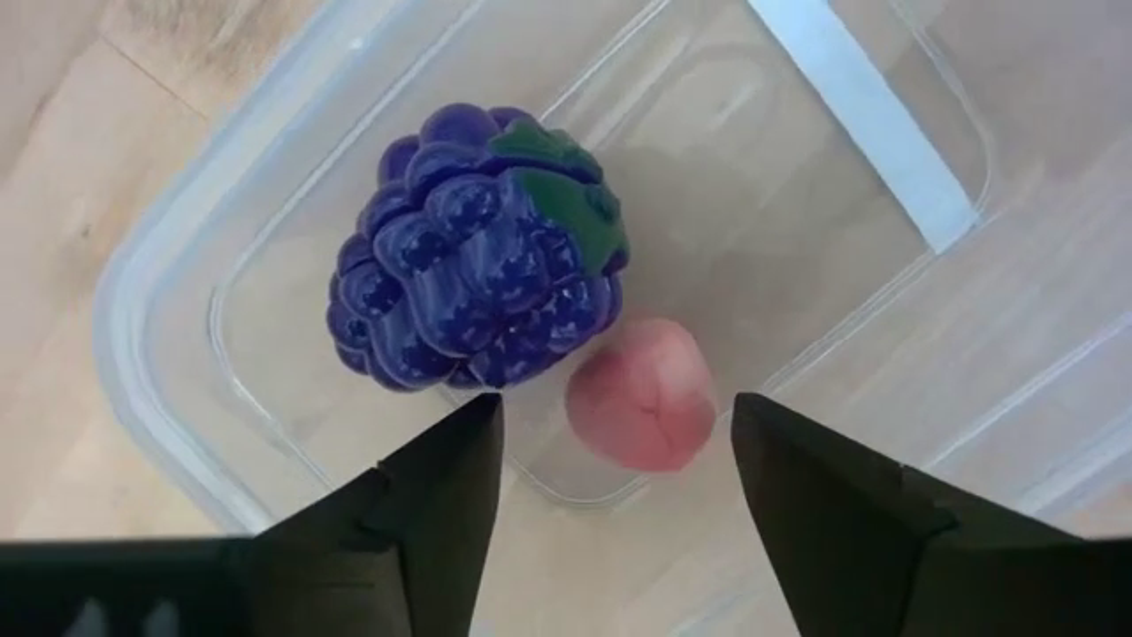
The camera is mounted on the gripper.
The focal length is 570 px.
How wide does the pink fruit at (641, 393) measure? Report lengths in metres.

About 0.030 metres.

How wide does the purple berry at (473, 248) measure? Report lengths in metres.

About 0.048 metres.

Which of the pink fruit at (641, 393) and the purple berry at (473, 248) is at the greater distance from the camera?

The pink fruit, I'd say.

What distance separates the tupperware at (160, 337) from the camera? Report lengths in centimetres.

It's 14.2 centimetres away.

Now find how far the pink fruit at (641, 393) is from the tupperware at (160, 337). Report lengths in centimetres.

About 12.1 centimetres, straight-line.

